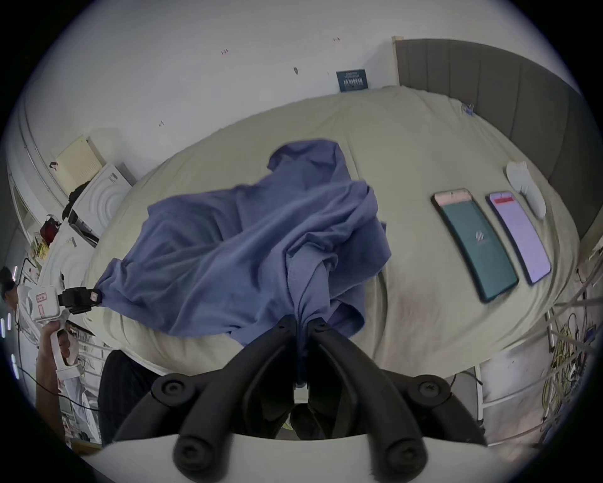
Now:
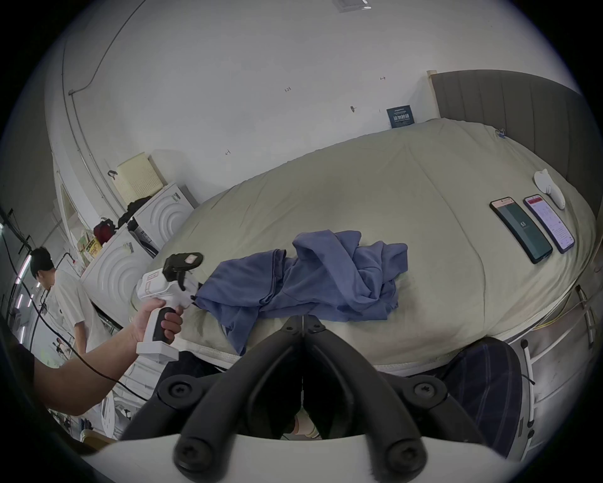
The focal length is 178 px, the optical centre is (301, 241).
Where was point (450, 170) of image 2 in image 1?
[384, 144]
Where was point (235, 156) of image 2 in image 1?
[168, 127]
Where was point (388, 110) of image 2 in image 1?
[338, 73]
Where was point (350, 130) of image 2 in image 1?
[291, 93]
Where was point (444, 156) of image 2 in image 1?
[384, 125]
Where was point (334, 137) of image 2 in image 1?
[273, 101]
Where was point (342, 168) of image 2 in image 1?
[258, 139]
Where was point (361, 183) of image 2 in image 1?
[266, 159]
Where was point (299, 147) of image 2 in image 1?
[233, 113]
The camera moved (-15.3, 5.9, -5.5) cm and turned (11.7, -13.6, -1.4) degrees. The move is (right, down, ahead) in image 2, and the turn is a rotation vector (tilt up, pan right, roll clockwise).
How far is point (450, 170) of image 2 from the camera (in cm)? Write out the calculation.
Same point in image 1: (384, 144)
Lens distortion: too large to triangulate
Estimated depth: about 34.7 cm
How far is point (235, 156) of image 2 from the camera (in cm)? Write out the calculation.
Same point in image 1: (168, 127)
Lens distortion: too large to triangulate
Estimated depth: about 125.2 cm
